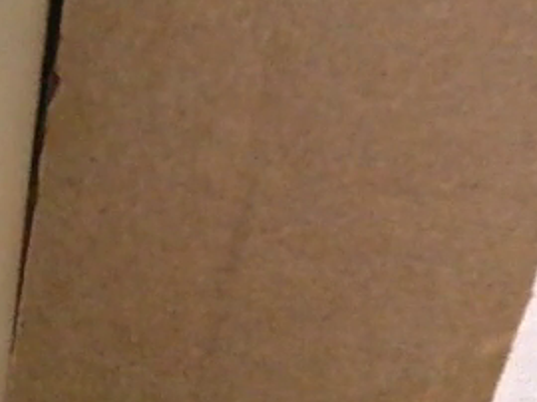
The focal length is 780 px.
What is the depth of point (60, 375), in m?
0.062
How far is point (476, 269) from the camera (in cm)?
6.0
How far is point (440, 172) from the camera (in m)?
0.058
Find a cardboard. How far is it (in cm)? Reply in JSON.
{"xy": [327, 200], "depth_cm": 5.8}
